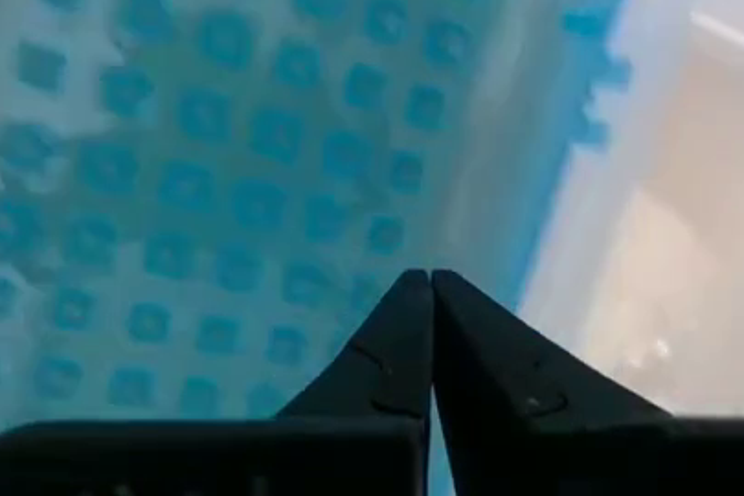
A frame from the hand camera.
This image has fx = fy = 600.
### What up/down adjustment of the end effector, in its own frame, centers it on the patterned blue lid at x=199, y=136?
22 mm up

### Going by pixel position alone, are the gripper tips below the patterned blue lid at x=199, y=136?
Yep

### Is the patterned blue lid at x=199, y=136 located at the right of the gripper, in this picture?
Nope

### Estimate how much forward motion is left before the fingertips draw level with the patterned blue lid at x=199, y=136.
36 mm

